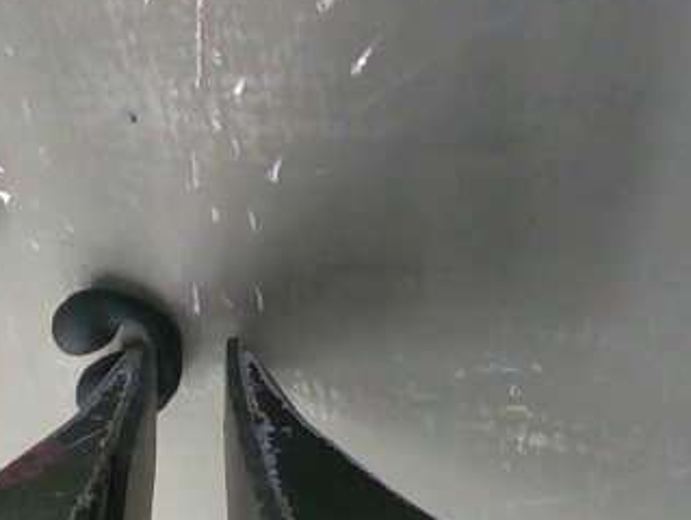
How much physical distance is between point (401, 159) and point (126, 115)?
4.4 cm

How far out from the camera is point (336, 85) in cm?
11.6

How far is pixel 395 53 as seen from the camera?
0.111m

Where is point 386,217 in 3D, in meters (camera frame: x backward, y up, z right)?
(-0.125, 0.006, 0.006)

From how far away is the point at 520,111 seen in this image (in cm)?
11.0

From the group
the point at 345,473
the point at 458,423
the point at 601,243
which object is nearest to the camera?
the point at 345,473

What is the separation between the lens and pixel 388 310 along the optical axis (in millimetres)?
134

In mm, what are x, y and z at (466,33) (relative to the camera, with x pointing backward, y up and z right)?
(-107, 28, 14)

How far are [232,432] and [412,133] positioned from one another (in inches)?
1.85

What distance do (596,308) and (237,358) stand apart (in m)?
0.053

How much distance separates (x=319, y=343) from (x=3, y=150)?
0.065 m

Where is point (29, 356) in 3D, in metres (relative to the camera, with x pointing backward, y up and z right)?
(-0.172, -0.021, -0.067)

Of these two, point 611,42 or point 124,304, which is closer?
point 611,42

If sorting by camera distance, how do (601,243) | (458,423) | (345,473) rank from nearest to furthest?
1. (345,473)
2. (601,243)
3. (458,423)

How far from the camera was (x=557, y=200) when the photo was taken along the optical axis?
0.115 meters

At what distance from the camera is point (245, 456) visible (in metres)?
0.096

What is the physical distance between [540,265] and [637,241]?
0.013 m

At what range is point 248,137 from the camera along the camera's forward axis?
0.410 ft

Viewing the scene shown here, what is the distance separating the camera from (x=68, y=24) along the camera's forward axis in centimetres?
12.4

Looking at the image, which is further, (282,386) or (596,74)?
(282,386)

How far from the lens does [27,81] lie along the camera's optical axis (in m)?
0.133

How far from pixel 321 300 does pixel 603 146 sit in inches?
1.94

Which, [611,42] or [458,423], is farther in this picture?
[458,423]
